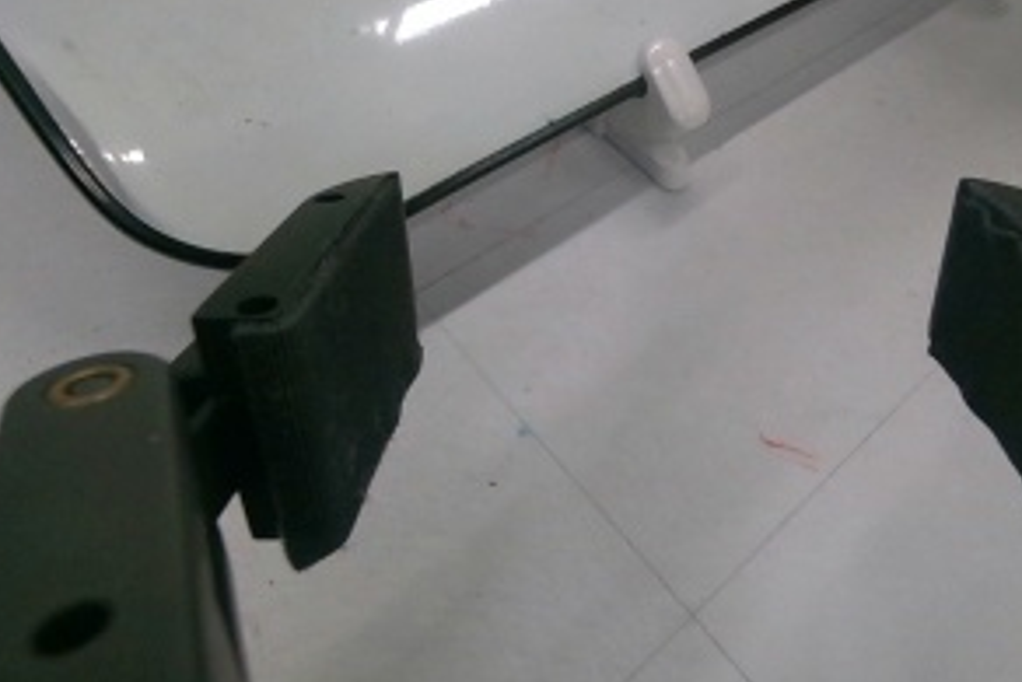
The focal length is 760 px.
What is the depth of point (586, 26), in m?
0.170
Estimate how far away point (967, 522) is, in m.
0.160
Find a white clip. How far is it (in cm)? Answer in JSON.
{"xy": [649, 127], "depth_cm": 18.9}
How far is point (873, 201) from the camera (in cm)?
20.9
